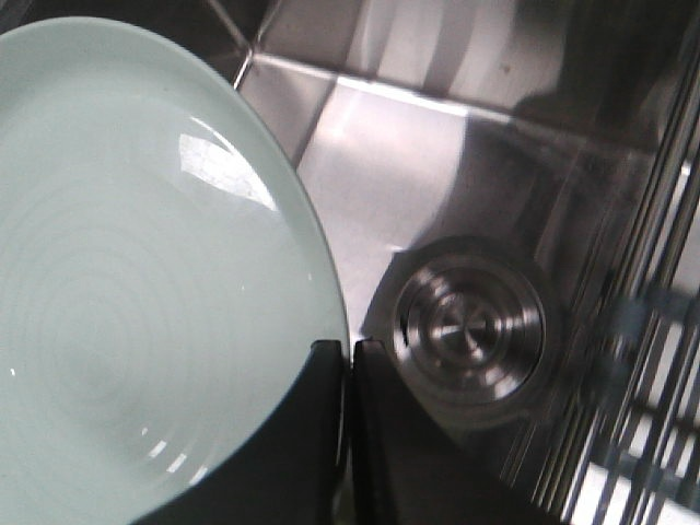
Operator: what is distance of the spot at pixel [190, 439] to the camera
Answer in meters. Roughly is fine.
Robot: 0.16 m
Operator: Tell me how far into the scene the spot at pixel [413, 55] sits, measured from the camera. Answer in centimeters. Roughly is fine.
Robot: 41 cm
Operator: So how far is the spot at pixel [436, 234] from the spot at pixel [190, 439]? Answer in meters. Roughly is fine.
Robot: 0.30 m
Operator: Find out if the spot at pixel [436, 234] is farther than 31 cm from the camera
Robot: Yes
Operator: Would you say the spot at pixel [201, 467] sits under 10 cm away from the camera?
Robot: No
